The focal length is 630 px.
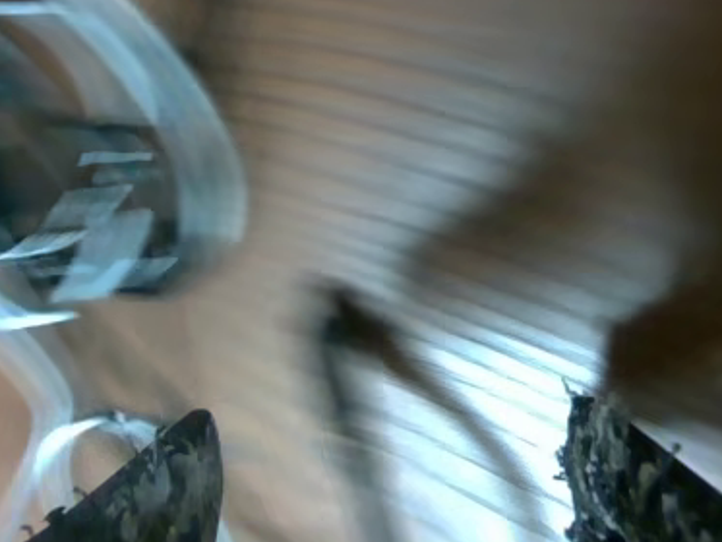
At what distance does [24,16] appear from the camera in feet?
0.473

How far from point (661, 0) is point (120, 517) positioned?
0.090 meters

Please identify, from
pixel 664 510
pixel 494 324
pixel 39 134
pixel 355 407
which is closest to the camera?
pixel 664 510

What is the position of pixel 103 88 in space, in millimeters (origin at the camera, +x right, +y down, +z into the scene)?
(-57, -41, 138)

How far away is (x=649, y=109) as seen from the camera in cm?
8.5

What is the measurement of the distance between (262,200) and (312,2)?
0.130 ft

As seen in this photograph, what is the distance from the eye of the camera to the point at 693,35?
0.079 meters

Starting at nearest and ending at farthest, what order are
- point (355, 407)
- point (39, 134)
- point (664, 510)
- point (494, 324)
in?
point (664, 510)
point (494, 324)
point (355, 407)
point (39, 134)

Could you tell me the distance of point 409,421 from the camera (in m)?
0.125

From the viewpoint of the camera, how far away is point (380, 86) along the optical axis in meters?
0.105

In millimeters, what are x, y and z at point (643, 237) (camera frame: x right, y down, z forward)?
(41, -5, 91)

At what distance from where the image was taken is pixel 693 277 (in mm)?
89

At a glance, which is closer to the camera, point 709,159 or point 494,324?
point 709,159

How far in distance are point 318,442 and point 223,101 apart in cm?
7.6

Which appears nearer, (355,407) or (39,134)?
(355,407)

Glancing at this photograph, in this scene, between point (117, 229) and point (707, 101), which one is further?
point (117, 229)

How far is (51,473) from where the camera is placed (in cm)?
21.6

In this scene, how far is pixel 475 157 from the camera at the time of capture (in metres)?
0.100

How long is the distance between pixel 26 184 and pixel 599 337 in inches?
5.70

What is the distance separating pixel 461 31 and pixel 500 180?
2.4cm

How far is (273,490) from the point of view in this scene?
15.5 centimetres

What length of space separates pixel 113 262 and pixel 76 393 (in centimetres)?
5.6

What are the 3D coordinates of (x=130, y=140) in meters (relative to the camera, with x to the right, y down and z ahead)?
(-0.051, -0.029, 0.139)
